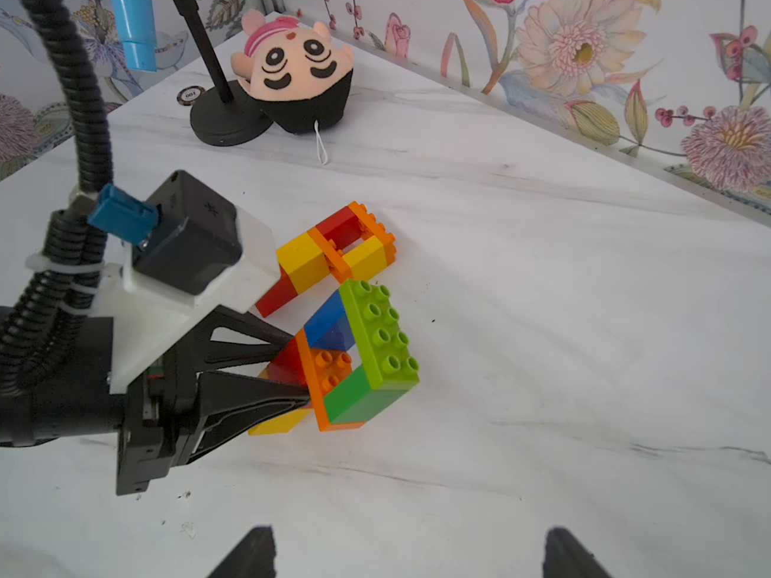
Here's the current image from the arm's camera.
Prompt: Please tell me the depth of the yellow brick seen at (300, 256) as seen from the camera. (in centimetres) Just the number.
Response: 37.0

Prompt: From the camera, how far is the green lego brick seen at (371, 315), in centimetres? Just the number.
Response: 21.6

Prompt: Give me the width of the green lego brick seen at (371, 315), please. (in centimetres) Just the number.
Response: 2.6

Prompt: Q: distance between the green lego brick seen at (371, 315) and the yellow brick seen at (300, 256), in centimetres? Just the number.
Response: 18.3

